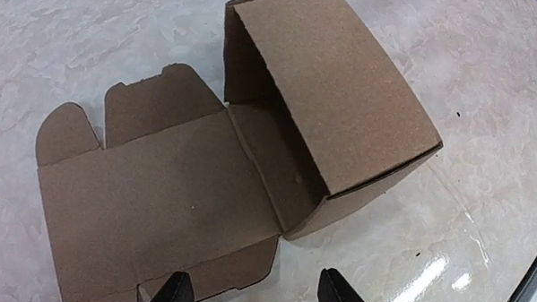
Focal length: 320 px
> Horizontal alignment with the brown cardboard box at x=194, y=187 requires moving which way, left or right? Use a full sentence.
Relative to the end effector, the brown cardboard box falls on the left.
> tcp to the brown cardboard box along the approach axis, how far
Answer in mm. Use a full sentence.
Counting only the direction the gripper points, the brown cardboard box is ahead of the jaw tips by 112 mm.
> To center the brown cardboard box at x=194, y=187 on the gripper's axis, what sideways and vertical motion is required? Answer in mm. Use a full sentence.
To line the gripper up with the brown cardboard box at x=194, y=187 in its own frame, it should move 39 mm left and 44 mm down.
